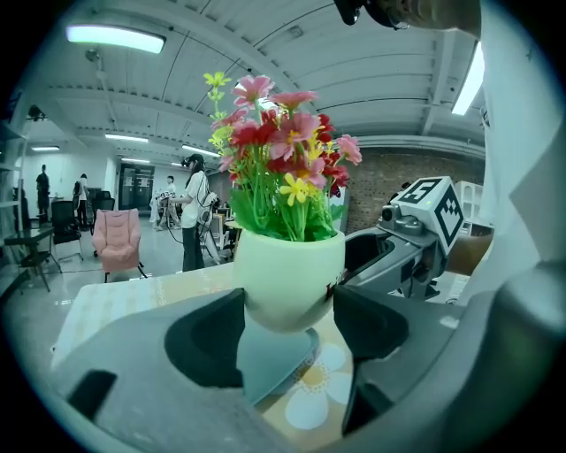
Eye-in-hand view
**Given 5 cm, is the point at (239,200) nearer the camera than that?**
nope

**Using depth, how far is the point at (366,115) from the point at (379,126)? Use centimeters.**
~41.9 cm

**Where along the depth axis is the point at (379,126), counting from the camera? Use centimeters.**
~183.1 cm

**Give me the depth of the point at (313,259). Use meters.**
~0.079 m

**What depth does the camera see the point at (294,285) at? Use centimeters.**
~7.9 cm

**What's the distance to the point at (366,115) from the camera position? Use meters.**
~1.674 m

